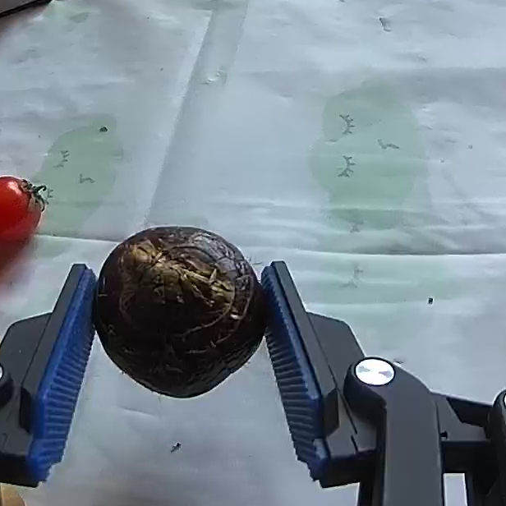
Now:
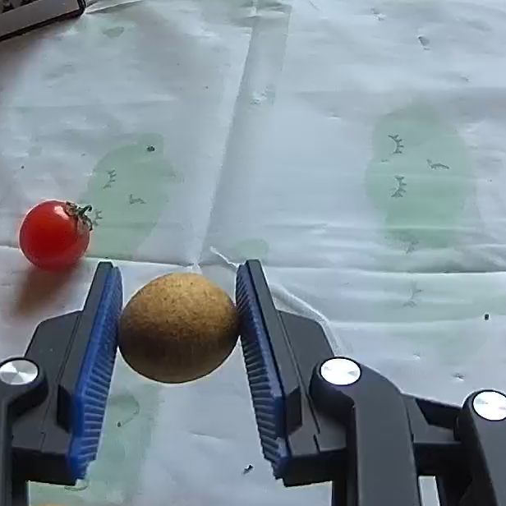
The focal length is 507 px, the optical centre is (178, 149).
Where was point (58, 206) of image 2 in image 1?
[12, 182]
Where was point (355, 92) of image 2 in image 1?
[308, 72]
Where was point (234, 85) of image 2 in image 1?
[189, 67]
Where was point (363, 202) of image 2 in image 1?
[308, 181]
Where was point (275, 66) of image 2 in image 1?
[231, 48]
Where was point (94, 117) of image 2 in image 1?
[53, 100]
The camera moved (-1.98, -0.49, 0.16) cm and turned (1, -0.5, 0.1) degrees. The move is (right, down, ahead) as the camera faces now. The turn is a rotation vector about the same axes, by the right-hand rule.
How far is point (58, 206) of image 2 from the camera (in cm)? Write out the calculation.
Match in image 1: (12, 182)
Lens distortion: too large to triangulate
Depth by eye ≈ 19.0 cm
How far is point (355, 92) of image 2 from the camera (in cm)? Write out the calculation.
Match in image 1: (308, 72)
Lens distortion: too large to triangulate
Depth by eye ≈ 22.0 cm
